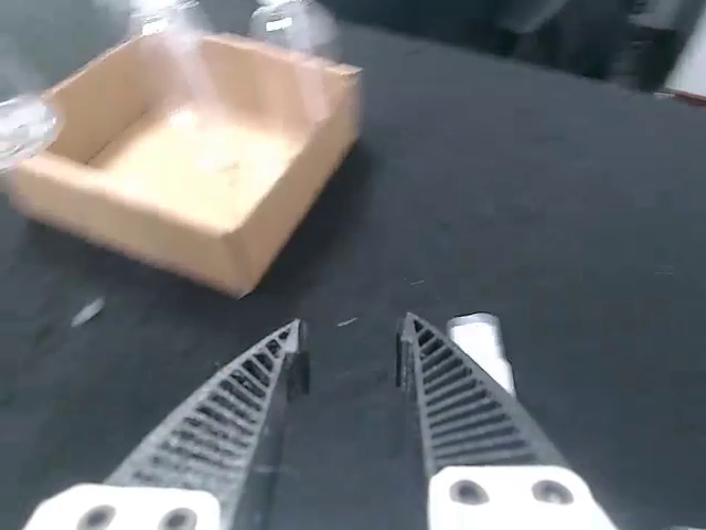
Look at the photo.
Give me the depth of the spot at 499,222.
Approx. 29.0 centimeters.
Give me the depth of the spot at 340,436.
Approx. 21.6 centimeters.
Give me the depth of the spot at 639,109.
Approx. 35.5 centimeters.
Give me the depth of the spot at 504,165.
Approx. 31.9 centimeters.
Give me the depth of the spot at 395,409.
Approx. 22.3 centimeters.
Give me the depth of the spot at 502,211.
Approx. 29.5 centimeters.
